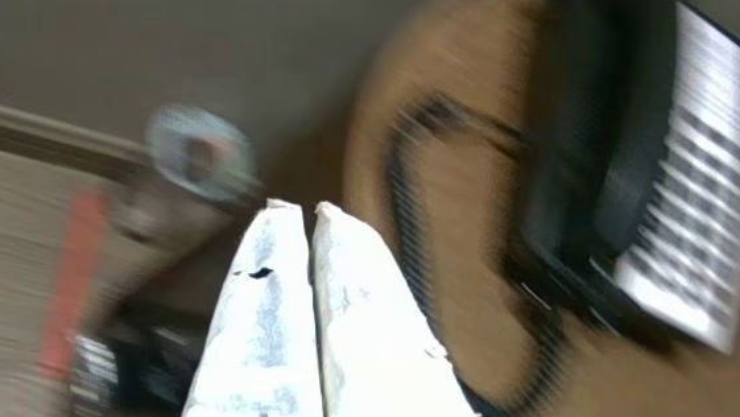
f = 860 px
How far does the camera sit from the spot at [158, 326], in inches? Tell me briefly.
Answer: Seen from the camera, the spot at [158, 326] lies at a depth of 38.3 inches.
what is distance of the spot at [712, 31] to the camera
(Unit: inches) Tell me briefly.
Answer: In camera coordinates, the spot at [712, 31] has a depth of 23.1 inches.
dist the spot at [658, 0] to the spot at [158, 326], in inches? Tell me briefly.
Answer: The distance separating the spot at [658, 0] and the spot at [158, 326] is roughly 26.0 inches.
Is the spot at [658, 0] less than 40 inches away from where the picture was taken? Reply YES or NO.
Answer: YES
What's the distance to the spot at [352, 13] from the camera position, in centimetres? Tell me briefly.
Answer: In camera coordinates, the spot at [352, 13] has a depth of 77.3 centimetres.
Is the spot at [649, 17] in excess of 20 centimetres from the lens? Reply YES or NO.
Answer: YES
